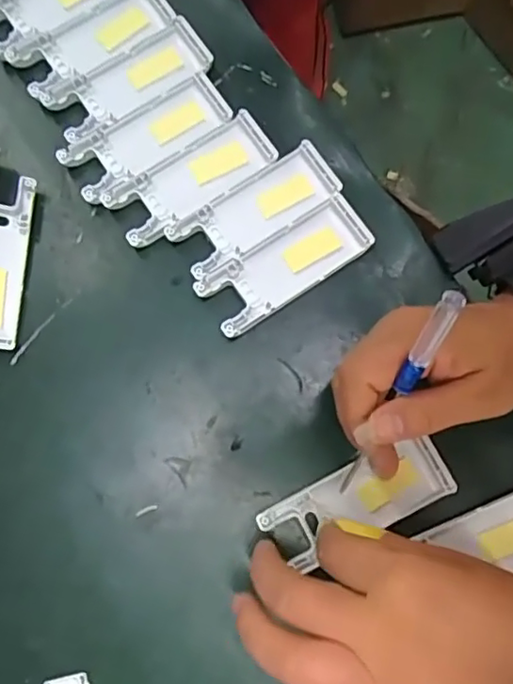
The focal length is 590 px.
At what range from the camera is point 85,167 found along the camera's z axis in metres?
0.372

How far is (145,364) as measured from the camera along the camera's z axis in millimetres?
348

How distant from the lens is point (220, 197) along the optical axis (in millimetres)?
365

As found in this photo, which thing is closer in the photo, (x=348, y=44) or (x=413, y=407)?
(x=413, y=407)

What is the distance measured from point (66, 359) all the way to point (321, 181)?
187 millimetres

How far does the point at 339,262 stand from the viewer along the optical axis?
35.6 centimetres

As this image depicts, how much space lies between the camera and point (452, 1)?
1.207 m

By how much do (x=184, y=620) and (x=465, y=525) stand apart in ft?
0.529

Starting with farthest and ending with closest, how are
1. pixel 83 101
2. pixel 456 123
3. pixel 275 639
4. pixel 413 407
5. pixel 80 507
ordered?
pixel 456 123, pixel 83 101, pixel 80 507, pixel 413 407, pixel 275 639

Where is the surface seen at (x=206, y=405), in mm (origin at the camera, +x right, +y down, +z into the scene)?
(-29, 37, 342)

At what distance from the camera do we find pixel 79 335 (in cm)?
35.1

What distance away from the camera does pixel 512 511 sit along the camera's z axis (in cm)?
32.6

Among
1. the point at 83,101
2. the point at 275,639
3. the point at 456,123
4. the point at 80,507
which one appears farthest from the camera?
the point at 456,123

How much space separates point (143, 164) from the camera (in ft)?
1.218

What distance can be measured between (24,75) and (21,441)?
0.235 metres

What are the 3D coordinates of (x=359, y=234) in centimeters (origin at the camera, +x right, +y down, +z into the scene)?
(6.2, -6.4, 35.4)

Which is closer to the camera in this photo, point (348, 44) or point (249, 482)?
point (249, 482)

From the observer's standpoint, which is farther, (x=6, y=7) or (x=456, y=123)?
(x=456, y=123)

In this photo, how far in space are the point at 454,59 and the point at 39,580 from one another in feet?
4.130

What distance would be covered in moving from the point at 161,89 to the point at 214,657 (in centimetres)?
33.8

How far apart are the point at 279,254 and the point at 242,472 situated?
0.132 m

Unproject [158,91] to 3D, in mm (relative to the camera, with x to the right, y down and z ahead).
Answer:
(-62, -160, 379)

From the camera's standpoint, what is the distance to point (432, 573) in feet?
0.782
